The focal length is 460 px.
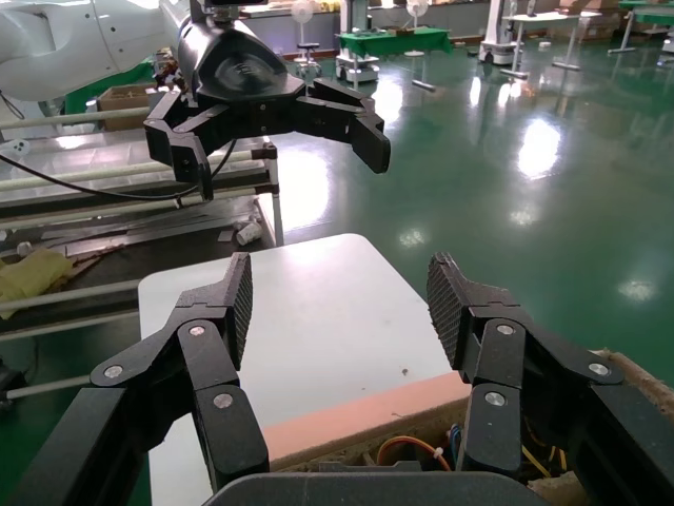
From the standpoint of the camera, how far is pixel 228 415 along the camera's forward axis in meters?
0.087

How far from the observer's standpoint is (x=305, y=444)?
0.397 meters

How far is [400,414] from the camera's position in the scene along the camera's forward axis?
0.423 metres

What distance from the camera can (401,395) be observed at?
451mm
